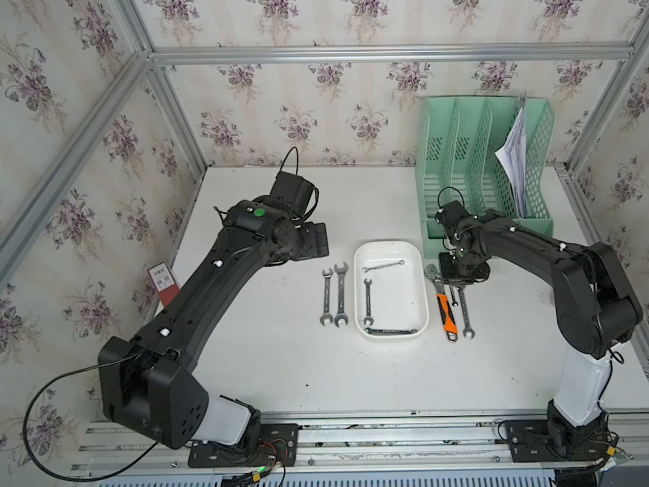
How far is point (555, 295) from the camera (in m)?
0.532
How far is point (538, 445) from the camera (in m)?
0.742
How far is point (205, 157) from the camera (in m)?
1.234
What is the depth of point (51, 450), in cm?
68.7
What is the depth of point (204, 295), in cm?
46.2
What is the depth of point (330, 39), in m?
0.973
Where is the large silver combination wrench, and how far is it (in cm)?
(342, 318), 91.0 cm
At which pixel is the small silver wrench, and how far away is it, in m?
(326, 316), 0.915 m
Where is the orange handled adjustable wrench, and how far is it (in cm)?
(449, 324), 90.2 cm
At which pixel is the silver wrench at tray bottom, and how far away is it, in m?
(373, 331), 0.889 m
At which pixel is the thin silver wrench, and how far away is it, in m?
(368, 319), 0.904 m
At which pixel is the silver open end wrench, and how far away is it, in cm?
(468, 330), 89.4 cm
